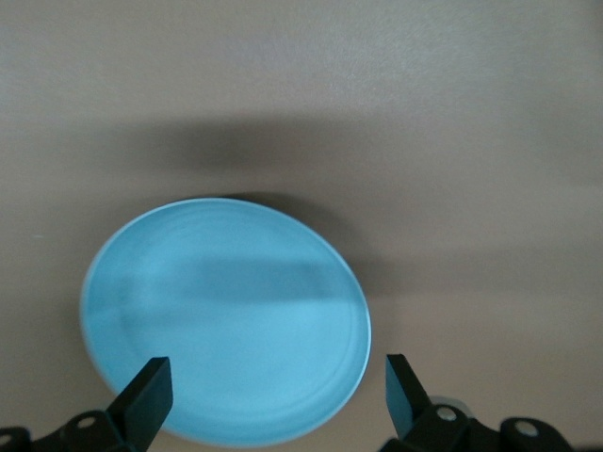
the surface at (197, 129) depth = 23.4 centimeters
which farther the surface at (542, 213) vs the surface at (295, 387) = The surface at (295, 387)
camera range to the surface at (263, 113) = 22.9 centimeters
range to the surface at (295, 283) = 25.9 centimeters
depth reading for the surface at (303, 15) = 21.1 centimeters
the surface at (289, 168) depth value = 23.9 centimeters
